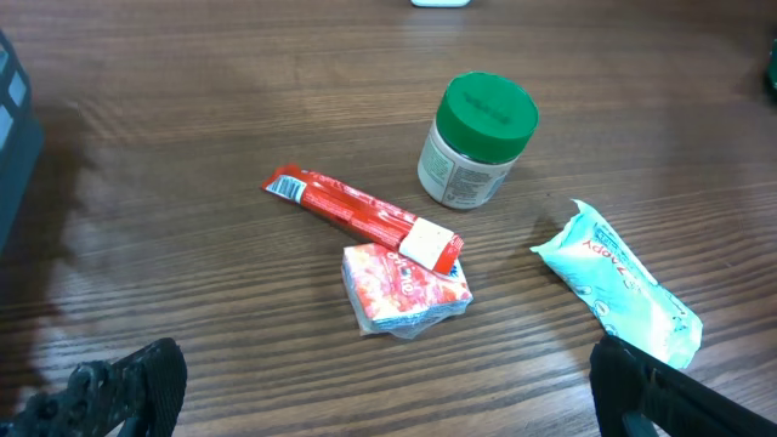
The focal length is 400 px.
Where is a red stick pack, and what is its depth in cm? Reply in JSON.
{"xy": [366, 216], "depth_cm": 26.2}
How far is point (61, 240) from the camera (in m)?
0.247
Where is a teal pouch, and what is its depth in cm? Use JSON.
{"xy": [619, 289], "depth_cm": 27.0}
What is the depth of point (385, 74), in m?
0.392
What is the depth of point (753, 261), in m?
0.343
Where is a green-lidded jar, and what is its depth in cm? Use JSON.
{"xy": [480, 140], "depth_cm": 25.1}
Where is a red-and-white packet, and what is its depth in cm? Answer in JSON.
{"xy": [403, 289], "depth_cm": 24.0}
